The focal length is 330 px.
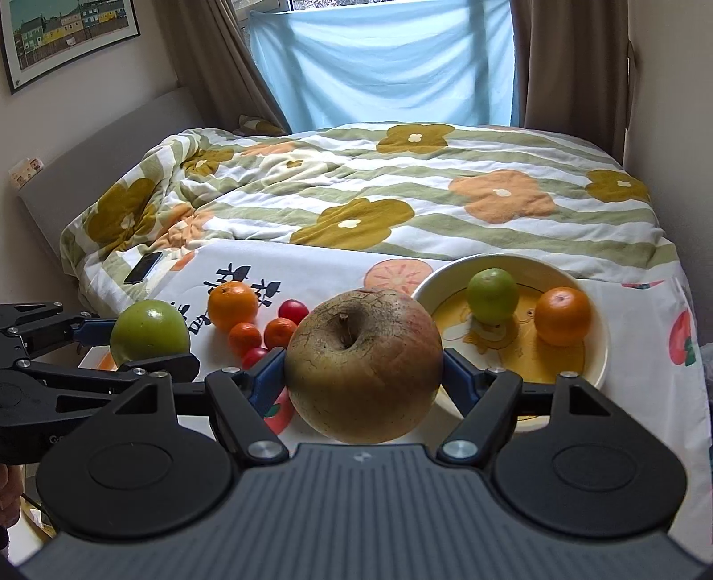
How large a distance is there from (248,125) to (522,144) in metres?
1.395

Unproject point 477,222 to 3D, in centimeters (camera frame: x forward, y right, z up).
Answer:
(73.7, 27.5, 12.2)

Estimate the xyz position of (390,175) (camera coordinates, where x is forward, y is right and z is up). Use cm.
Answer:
(96.5, 9.1, 29.9)

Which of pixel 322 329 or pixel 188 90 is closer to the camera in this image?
pixel 322 329

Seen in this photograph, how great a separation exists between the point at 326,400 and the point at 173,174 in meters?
1.256

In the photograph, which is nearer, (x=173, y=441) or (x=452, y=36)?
(x=173, y=441)

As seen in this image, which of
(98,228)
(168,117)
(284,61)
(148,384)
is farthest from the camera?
(284,61)

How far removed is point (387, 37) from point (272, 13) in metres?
0.617

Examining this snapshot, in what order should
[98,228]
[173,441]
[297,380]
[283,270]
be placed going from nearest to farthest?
[173,441]
[297,380]
[283,270]
[98,228]

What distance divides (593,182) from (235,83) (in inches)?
67.82

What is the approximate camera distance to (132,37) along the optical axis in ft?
3.386

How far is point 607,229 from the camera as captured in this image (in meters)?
0.631

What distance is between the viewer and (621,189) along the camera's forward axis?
72.0cm

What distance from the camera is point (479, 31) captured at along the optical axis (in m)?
1.111

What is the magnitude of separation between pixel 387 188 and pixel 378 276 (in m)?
0.550

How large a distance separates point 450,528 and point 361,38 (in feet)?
5.566

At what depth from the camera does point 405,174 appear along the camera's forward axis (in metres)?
0.956

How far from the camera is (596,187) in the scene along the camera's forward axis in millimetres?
771

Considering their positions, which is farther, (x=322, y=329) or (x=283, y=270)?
(x=283, y=270)

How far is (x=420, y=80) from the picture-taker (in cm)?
135.7

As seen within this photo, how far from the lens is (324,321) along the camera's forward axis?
127 millimetres

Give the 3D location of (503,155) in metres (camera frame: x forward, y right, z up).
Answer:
(0.951, 0.460, 0.383)

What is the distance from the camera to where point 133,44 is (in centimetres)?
106.5
